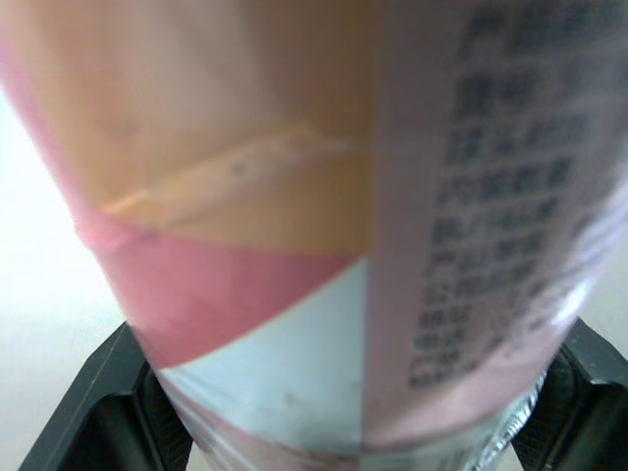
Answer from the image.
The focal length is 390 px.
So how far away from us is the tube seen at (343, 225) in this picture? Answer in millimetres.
44 mm, roughly.
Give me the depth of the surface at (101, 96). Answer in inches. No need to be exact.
Approximately 2 in.
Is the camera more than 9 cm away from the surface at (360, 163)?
no
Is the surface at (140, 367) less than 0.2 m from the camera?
yes
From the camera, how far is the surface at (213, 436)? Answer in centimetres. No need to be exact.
Roughly 6 cm from the viewpoint.
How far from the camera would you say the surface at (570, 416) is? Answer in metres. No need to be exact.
The depth is 0.06 m.
